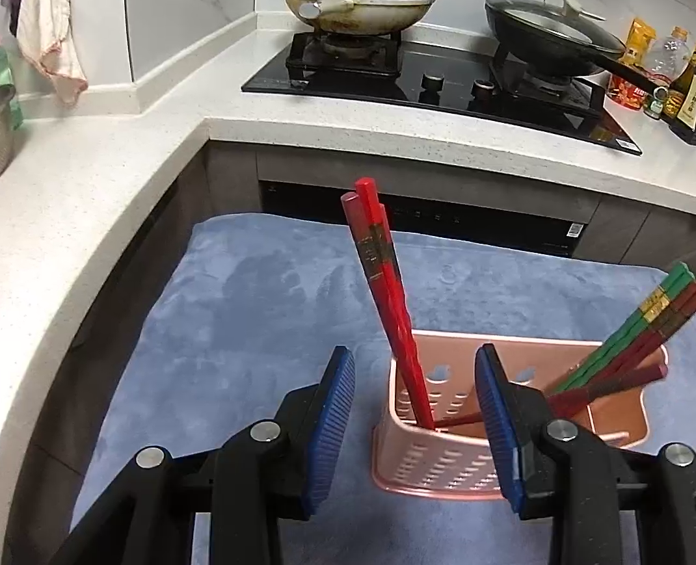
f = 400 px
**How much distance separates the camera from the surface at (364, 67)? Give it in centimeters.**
70.1 cm

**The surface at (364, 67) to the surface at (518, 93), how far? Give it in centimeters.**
31.4 cm

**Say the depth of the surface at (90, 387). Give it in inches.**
15.0 in

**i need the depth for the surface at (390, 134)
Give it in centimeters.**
55.1 cm

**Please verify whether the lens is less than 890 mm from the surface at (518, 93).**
yep

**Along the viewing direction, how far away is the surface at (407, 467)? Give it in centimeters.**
23.8 cm

